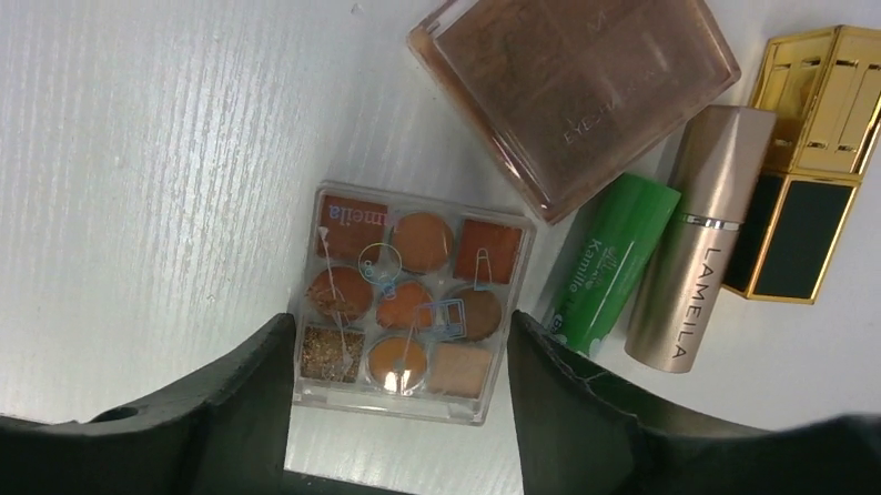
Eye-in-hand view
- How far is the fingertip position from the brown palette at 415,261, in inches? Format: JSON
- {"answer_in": 0.8}
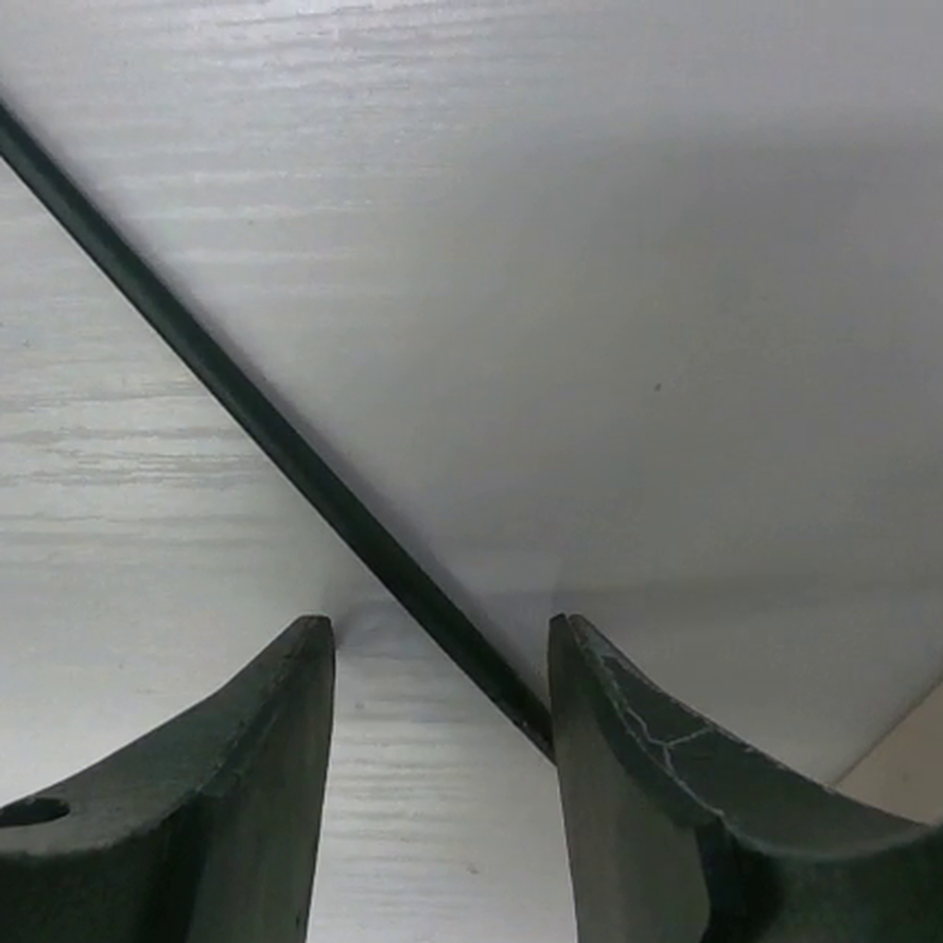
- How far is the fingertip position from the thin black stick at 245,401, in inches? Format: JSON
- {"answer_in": 1.8}
